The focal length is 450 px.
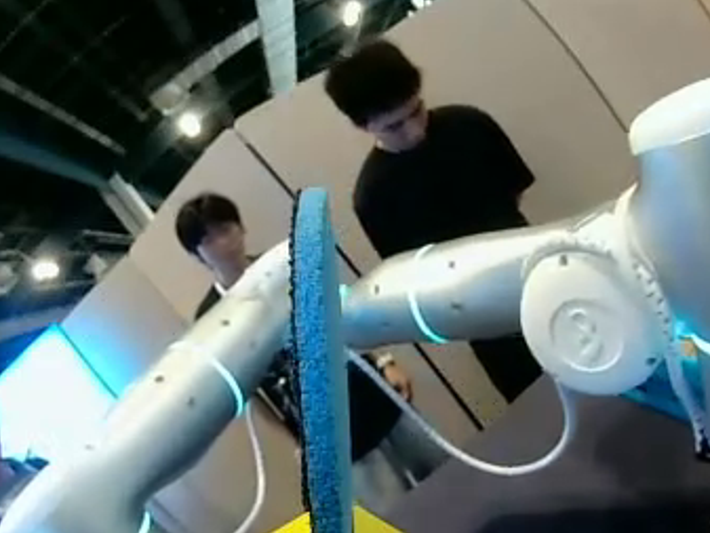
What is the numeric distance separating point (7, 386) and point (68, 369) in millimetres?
304

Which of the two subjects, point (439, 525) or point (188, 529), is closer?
point (439, 525)

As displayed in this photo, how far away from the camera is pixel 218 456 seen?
181.6 cm

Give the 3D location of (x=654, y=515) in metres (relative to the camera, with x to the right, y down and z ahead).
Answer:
(0.416, 0.312, 0.430)

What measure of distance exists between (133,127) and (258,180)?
4.997 metres

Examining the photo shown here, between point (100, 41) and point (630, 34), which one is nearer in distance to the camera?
point (630, 34)

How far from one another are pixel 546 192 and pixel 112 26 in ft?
14.540

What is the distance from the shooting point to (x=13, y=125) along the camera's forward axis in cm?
369.9

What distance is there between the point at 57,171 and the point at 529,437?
18.770 feet

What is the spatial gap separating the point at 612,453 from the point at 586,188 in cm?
152.8

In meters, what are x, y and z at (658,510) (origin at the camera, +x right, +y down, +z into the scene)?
(0.422, 0.306, 0.431)

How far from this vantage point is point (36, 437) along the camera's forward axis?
1397 millimetres

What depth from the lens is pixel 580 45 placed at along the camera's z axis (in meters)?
1.675

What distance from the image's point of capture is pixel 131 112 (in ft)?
17.065

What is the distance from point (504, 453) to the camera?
0.797 m

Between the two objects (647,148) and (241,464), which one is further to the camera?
(241,464)

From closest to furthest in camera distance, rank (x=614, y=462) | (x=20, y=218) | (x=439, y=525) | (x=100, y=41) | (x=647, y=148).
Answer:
1. (x=647, y=148)
2. (x=614, y=462)
3. (x=439, y=525)
4. (x=100, y=41)
5. (x=20, y=218)

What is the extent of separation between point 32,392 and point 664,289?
2.011 m

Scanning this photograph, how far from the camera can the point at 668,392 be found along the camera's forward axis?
21.01 inches

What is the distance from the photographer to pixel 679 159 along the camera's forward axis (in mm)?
142

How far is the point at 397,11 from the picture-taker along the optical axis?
530.3 centimetres

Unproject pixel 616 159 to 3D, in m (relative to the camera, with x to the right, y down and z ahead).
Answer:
(1.193, -0.546, 1.765)

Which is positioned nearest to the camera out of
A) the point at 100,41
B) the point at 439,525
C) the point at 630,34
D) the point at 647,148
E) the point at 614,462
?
the point at 647,148
